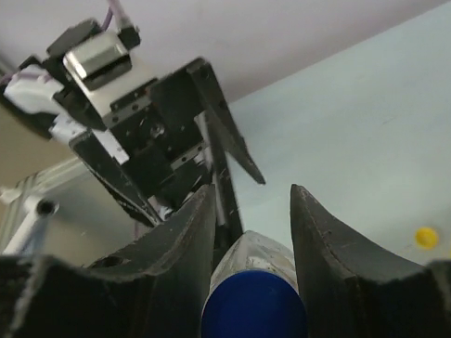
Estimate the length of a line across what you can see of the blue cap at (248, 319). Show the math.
Physical span ≈ 2.8 cm
Edge pixels: (202, 319), (305, 319)
Apparent span = 305 - 202 = 103 px
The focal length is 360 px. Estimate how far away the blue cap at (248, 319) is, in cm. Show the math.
Distance = focal length × physical span / apparent span = 360 × 2.8 / 103 = 9.8 cm
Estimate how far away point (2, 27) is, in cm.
69.7
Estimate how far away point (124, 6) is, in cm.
71.9
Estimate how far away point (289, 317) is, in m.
0.100
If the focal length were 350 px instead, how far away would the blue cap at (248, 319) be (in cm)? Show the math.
Distance = focal length × physical span / apparent span = 350 × 2.8 / 103 = 9.5 cm
